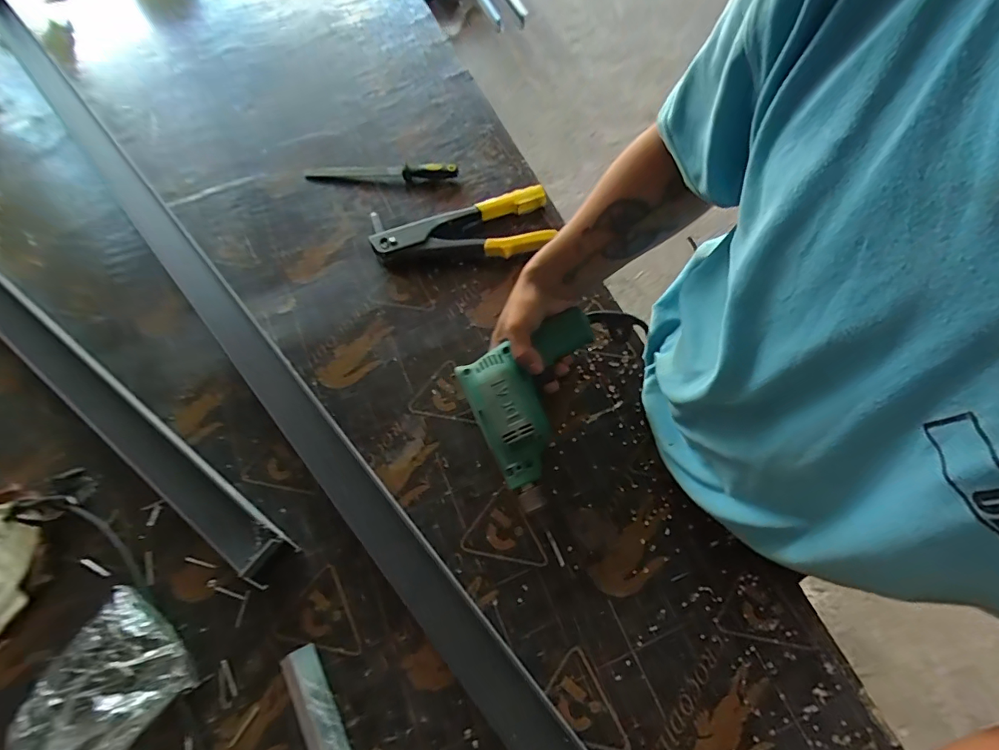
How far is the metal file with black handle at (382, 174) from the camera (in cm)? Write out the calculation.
Edges: (305, 178), (459, 171)
Real size: about 22.4 cm
Size in pixels = sqrt((459 - 305)^2 + (178 - 171)^2) = 154 px
Focal length: about 480 px
Distance = focal length * real size / size in pixels = 480 * 22.4 / 154 = 69.8 cm
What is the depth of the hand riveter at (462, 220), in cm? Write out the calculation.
Edges: (368, 237), (544, 207)
Real size: about 23.9 cm
Size in pixels = sqrt((544 - 368)^2 + (237 - 207)^2) = 179 px
Distance = focal length * real size / size in pixels = 480 * 23.9 / 179 = 64.1 cm
